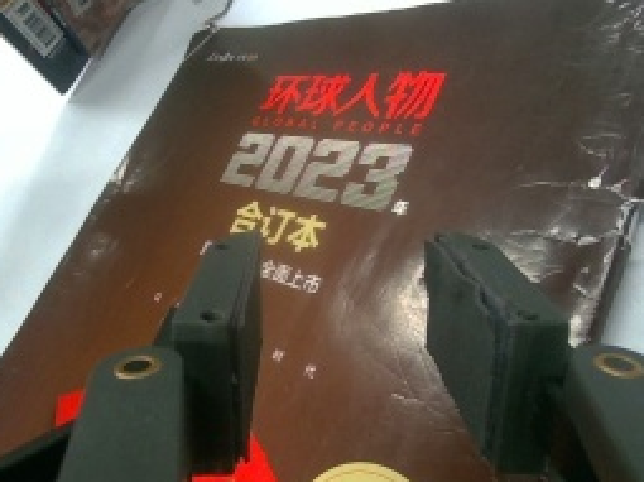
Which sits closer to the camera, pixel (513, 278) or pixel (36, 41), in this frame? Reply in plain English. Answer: Pixel (513, 278) and pixel (36, 41) differ in depth, and the closer of them is pixel (513, 278).
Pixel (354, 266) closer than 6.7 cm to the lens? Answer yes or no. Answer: No
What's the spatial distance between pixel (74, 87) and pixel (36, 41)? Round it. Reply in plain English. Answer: From pixel (74, 87) to pixel (36, 41) it is 4 cm.
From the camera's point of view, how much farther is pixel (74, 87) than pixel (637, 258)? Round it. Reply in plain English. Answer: Pixel (74, 87) is more remote from the camera than pixel (637, 258) by 23 cm.
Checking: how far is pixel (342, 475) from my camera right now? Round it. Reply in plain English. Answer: The depth of pixel (342, 475) is 13 cm.
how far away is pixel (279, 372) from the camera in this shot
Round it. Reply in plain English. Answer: The estimated depth of pixel (279, 372) from the camera is 15 cm.
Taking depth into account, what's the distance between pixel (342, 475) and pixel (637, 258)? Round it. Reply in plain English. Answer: From pixel (342, 475) to pixel (637, 258) it is 8 cm.
